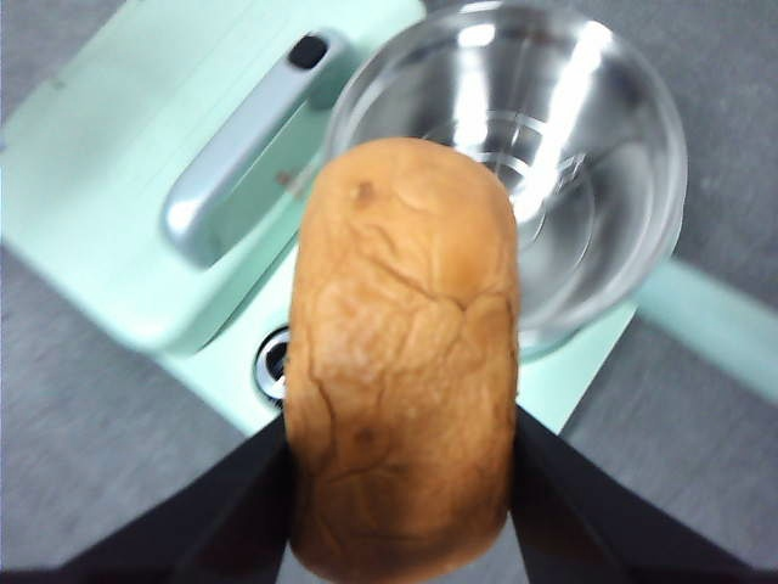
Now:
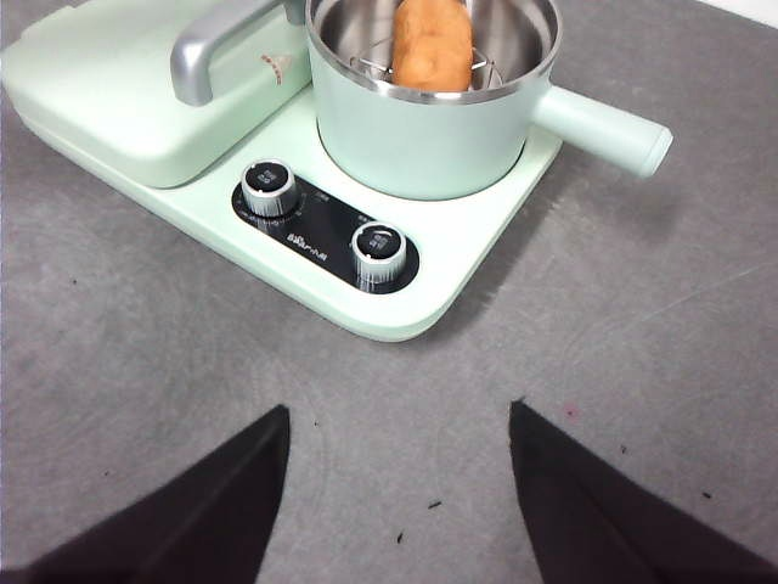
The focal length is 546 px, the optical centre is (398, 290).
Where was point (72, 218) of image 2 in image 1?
[92, 334]
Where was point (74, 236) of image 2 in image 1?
[97, 359]
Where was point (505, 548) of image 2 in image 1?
out of view
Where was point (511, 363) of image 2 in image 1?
hidden
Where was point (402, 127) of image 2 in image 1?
hidden
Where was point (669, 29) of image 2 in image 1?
out of view
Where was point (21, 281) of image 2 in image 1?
[50, 418]
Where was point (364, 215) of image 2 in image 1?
hidden
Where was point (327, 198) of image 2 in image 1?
hidden
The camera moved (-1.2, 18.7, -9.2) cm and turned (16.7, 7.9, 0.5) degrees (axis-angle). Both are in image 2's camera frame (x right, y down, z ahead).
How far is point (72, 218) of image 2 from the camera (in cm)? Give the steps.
Match in image 1: (92, 334)
Lens distortion: small
With the camera's turn undone = (92, 334) rotated by (-16.7, -7.9, -0.5) degrees = (-44, 520)
Parallax in y = 520 − 218 = 302 px
Pixels from centre = 520 − 290 = 230 px
Depth = (focal length × move down − pixels from centre × move ahead) / parallax = (546 × 18.7 − 230 × (-9.2)) / 302 = (10210.2 − (-2116)) / 302 = 12326.2 / 302 = 40.8 cm
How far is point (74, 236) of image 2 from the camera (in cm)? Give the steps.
Match in image 1: (97, 359)
Lens distortion: small
With the camera's turn undone = (97, 359) rotated by (-16.7, -7.9, -0.5) degrees = (-43, 552)
Parallax in y = 552 − 236 = 316 px
Pixels from centre = 552 − 290 = 262 px
Depth = (focal length × move down − pixels from centre × move ahead) / parallax = (546 × 18.7 − 262 × (-9.2)) / 316 = (10210.2 − (-2410.4)) / 316 = 12620.6 / 316 = 39.9 cm
